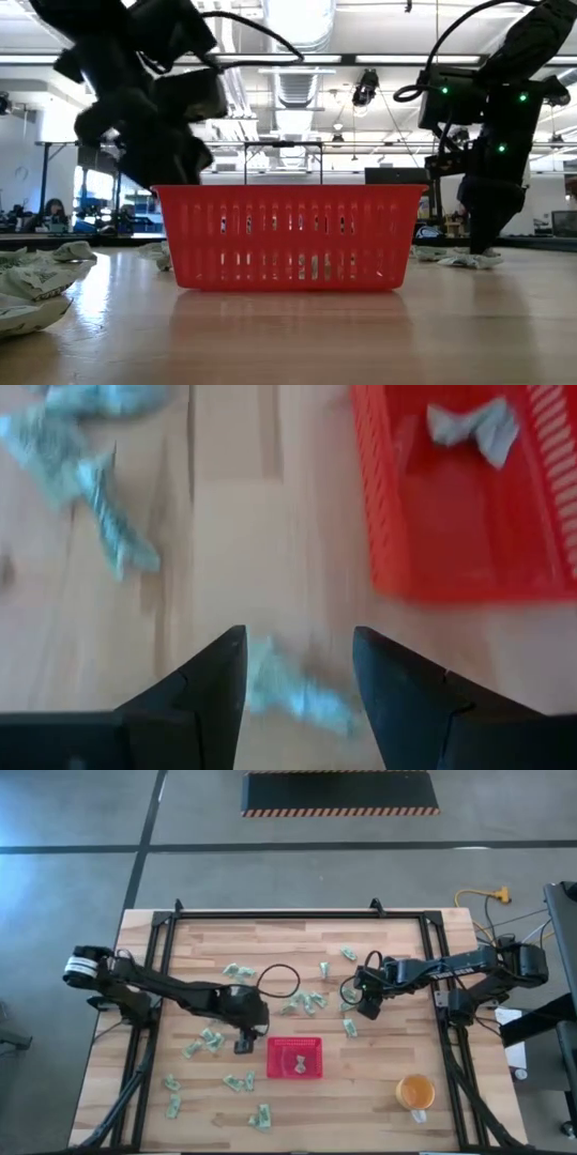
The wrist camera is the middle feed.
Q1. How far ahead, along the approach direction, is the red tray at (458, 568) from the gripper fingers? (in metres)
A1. The gripper's remaining advance to be level with the red tray at (458, 568) is 0.054 m.

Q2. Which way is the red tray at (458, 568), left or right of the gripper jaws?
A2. To grasp the red tray at (458, 568), the jaws have to slide right.

